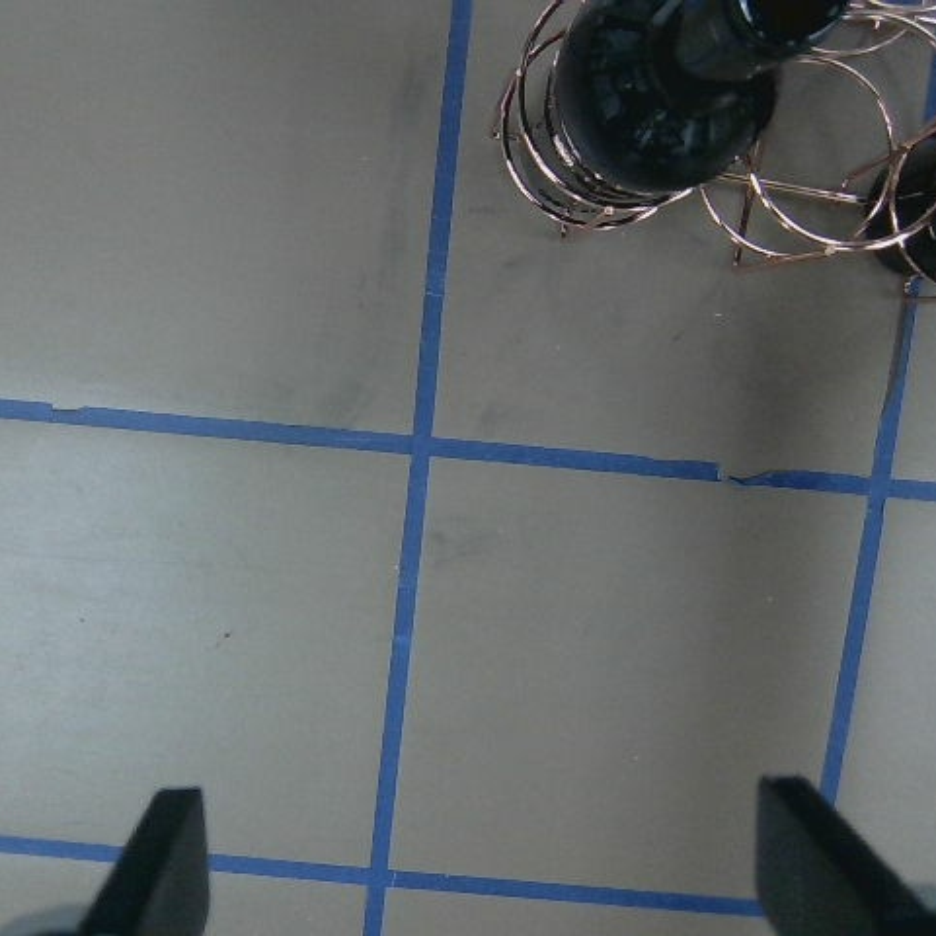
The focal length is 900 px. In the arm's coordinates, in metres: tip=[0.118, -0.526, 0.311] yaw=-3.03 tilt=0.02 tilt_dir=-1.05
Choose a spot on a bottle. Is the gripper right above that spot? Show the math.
Bottle: at (665, 82)
Going straight down, the gripper lands at: (439, 537)
Error right in the image ≈ 0.065 m
Error up in the image ≈ 0.163 m
Image right, in the arm's axes = (cos(yaw), sin(yaw)) = (cos(-3.03), sin(-3.03)) = (-0.994, -0.111)
Image up, in the arm's axes = (-sin(yaw), cos(yaw)) = (0.111, -0.994)
Move = error right × image right + error up × image up = 0.065 × (-0.994, -0.111) + 0.163 × (0.111, -0.994) = (-0.047, -0.169) m
Goal = tip + move = (0.118, -0.526) + (-0.047, -0.169) = (0.071, -0.695) m
Length of the move = √((-0.047)² + (-0.169)²) = 0.175 m
Lined up (within 0.02 m)? 0.175 ≥ 0.02, so no
